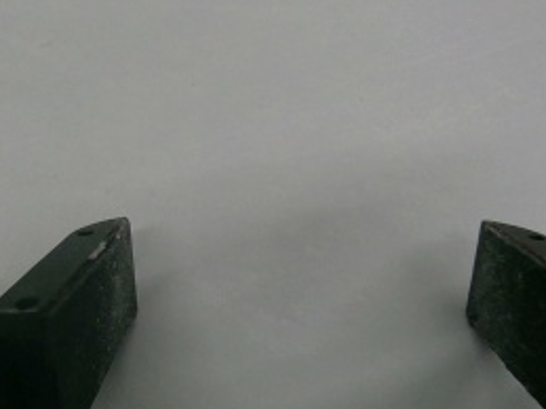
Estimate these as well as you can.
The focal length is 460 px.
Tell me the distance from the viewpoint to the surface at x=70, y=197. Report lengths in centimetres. 12.0 cm
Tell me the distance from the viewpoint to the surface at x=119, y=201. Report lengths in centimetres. 12.0 cm
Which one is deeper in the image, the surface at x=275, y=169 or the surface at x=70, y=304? The surface at x=275, y=169
